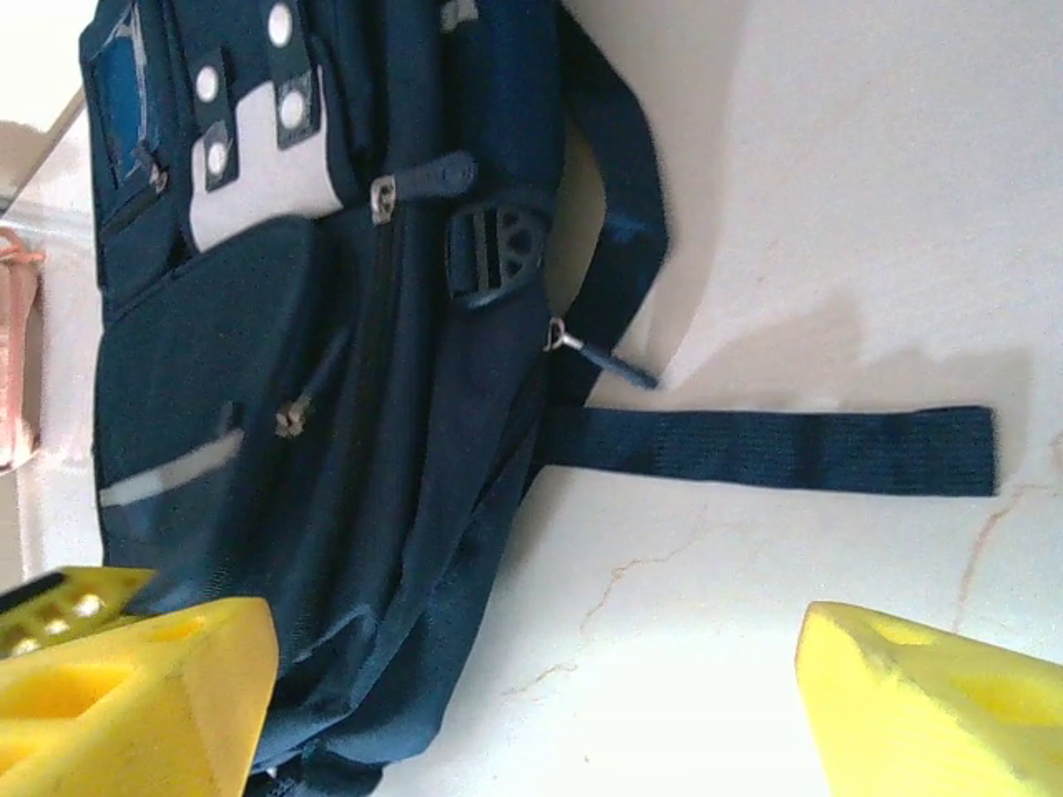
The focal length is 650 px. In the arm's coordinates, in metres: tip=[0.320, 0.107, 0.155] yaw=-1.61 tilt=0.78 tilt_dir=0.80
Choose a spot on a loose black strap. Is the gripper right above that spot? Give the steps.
Loose black strap: at (773, 449)
Going straight down, the gripper lands at: (794, 516)
Offset right in the picture: about -0.006 m
Offset up in the picture: about 0.022 m
Picture right, in the arm's axes = (cos(yaw), sin(yaw)) = (cos(-1.61), sin(-1.61)) = (-0.039, -0.999)
Picture up, in the arm's axes = (-sin(yaw), cos(yaw)) = (0.999, -0.039)
Move = offset right * picture right + offset up * picture up = -0.006 * (-0.039, -0.999) + 0.022 * (0.999, -0.039) = (0.022, 0.005) m
Target = tip + move = (0.320, 0.107) + (0.022, 0.005) = (0.342, 0.112) m
Length of the move = sqrt(0.022^2 + 0.005^2) = 0.023 m
Lined up (within 0.02 m)? 0.023 >= 0.02, so no
